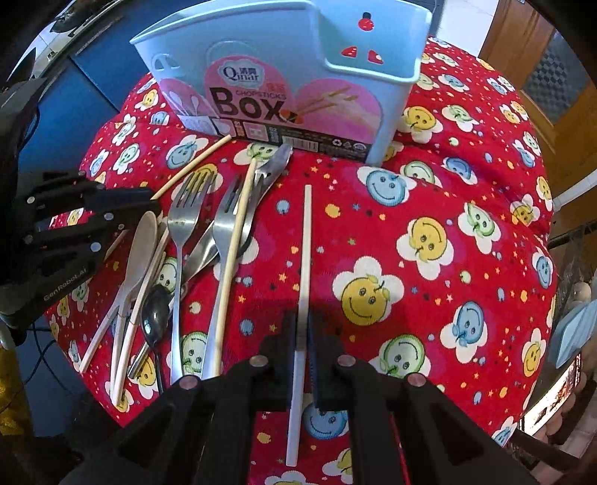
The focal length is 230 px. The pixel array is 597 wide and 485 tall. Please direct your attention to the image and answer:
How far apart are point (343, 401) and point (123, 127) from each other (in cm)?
34.1

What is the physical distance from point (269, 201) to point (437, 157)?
5.69 inches

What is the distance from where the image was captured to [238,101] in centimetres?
11.7

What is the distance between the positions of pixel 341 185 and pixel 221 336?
0.116 meters

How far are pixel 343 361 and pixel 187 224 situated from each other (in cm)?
11.4

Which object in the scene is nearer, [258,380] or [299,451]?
[258,380]

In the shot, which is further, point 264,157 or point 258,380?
point 264,157

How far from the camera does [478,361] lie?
10.4cm

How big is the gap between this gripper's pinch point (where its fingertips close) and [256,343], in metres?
0.029

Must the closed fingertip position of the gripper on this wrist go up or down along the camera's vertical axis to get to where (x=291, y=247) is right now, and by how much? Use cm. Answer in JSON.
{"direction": "up", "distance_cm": 4.3}

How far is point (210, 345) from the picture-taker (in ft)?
0.389

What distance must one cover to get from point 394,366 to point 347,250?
7.3 centimetres

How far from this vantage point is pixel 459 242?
0.398 ft

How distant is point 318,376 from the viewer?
0.070 meters

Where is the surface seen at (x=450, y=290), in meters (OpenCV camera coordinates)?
(0.092, 0.019, 0.117)

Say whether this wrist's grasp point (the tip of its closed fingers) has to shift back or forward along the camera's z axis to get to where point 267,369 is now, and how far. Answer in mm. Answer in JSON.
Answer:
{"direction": "back", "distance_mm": 59}

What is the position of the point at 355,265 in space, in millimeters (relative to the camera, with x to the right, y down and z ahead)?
(31, 3, 126)

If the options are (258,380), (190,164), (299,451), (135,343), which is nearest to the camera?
(258,380)

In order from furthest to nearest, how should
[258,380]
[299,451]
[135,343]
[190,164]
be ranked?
1. [190,164]
2. [135,343]
3. [299,451]
4. [258,380]

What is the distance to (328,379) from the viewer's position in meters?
0.068

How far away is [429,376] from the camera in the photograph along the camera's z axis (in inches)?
4.21

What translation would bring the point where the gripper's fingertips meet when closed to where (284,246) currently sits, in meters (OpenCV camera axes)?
(-0.010, -0.044, 0.003)

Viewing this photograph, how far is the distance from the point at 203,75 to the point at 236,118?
0.043m

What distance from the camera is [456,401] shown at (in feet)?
0.328

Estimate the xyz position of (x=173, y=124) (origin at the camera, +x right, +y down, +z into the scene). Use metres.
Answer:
(-0.132, -0.141, 0.183)

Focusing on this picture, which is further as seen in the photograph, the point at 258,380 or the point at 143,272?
the point at 143,272

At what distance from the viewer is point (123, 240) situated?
0.153 m
